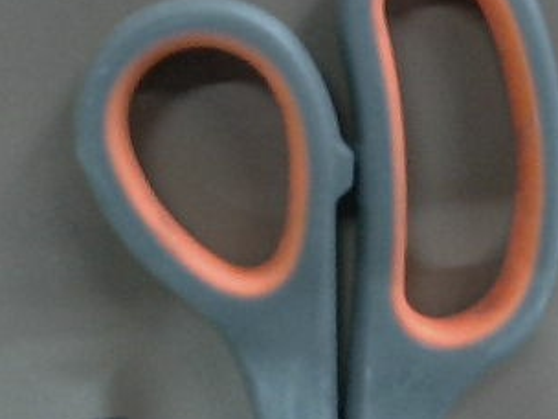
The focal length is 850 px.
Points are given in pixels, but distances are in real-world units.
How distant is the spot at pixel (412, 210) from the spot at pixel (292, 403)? 3.8 cm
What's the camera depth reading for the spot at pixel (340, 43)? 14.2 cm
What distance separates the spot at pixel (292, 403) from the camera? 14.4 cm
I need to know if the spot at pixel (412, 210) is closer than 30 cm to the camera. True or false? True
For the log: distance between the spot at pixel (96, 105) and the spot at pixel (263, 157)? 2.9 cm
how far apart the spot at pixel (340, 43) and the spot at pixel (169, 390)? 6.7 cm
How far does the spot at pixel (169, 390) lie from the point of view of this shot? 15.2 cm
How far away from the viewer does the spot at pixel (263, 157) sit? 14.5 cm
